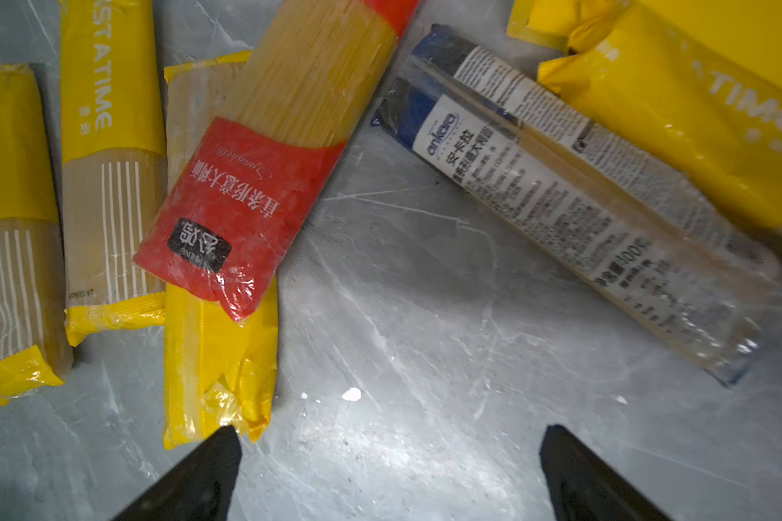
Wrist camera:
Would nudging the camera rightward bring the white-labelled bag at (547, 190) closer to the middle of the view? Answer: yes
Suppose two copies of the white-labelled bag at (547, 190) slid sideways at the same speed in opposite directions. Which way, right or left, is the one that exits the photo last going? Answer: left
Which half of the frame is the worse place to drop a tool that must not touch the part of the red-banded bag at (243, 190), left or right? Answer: left
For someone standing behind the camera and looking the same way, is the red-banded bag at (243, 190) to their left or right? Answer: left
